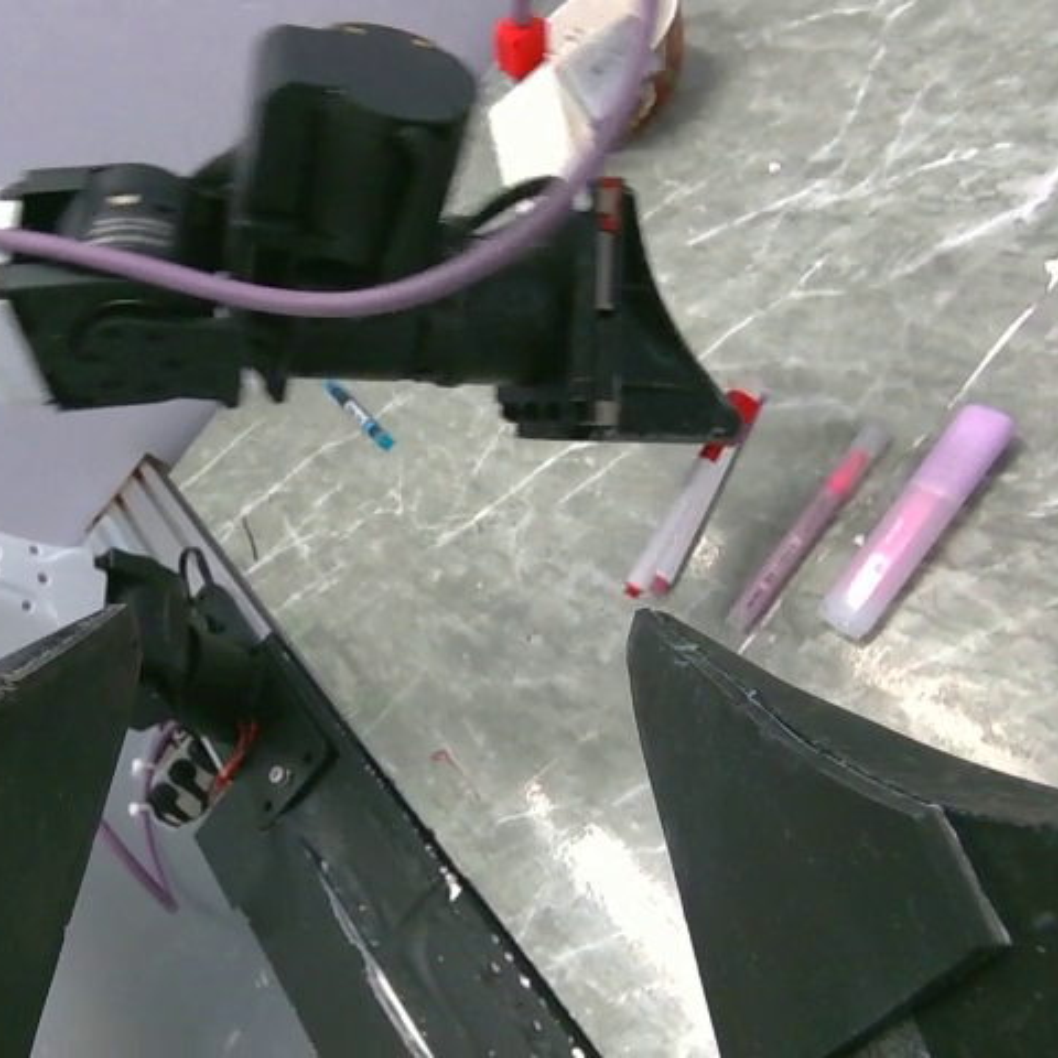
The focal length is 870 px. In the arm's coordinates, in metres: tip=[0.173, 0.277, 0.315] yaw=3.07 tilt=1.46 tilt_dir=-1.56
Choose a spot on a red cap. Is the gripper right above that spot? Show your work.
Red cap: at (521, 45)
Spot straight below the gripper: (826, 880)
Gap right in the image ~ 0.006 m (measured parallel to the ground, though from here the point appears left of the landing spot)
Gap up in the image ~ 0.282 m
Image right, in the arm's axes = (cos(yaw), sin(yaw)) = (cos(3.07), sin(3.07)) = (-0.997, 0.072)
Image up, in the arm's axes = (-sin(yaw), cos(yaw)) = (-0.072, -0.997)
Move = gap right * image right + gap up * image up = 0.006 * (-0.997, 0.072) + 0.282 * (-0.072, -0.997) = (-0.026, -0.281) m
New position = tip + move = (0.173, 0.277) + (-0.026, -0.281) = (0.147, -0.004) m
Length of the move = sqrt((-0.026)**2 + (-0.281)**2) = 0.282 m
Lined up (within 0.02 m)? 0.282 >= 0.02, so no
